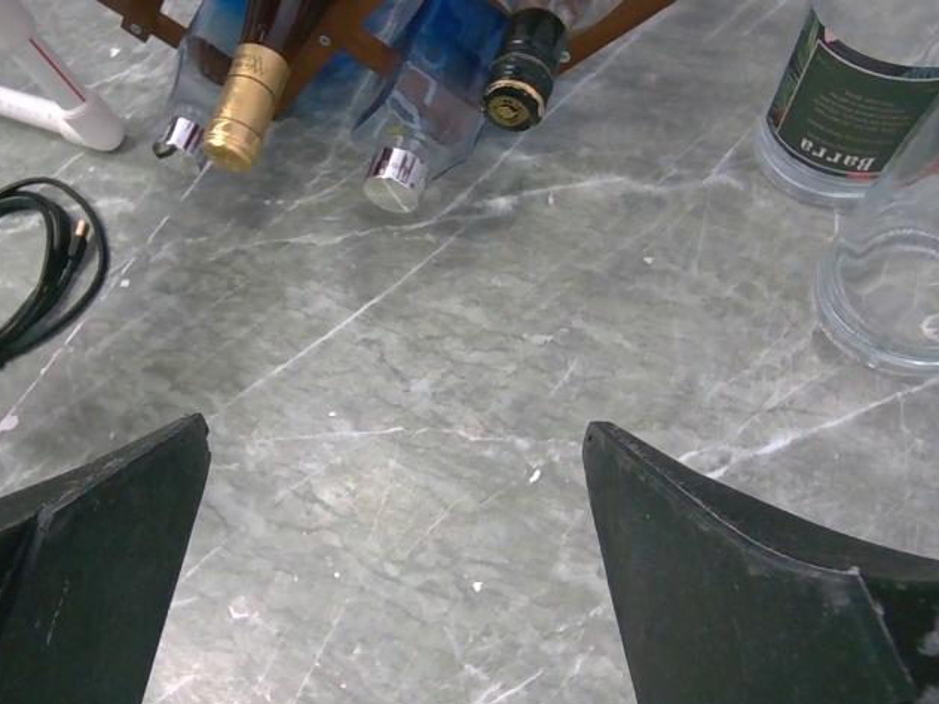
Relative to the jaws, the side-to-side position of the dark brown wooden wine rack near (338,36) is 5 centimetres to the left.
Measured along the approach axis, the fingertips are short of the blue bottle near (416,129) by 25 centimetres.
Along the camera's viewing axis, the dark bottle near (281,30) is 35 centimetres out.
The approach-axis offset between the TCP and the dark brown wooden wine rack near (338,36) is 34 centimetres.
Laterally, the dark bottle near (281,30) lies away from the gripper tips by 7 centimetres to the left.
